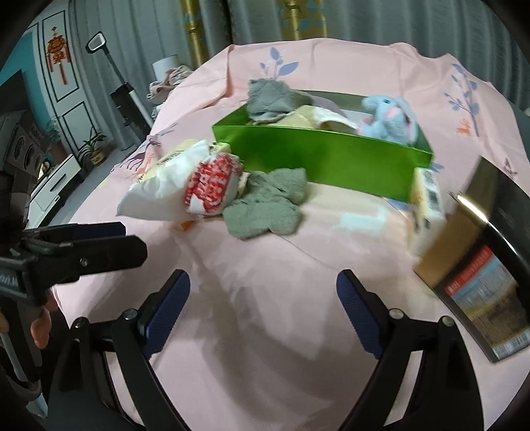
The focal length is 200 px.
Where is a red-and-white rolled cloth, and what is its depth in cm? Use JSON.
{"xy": [212, 186], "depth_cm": 19.0}
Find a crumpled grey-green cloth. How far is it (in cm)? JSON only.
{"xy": [265, 209], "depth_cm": 18.8}
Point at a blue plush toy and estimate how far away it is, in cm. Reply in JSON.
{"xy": [388, 119], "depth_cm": 20.5}
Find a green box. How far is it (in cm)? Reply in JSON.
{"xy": [318, 156], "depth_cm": 21.2}
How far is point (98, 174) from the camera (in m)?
1.39
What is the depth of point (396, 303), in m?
0.13
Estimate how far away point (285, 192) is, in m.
0.19
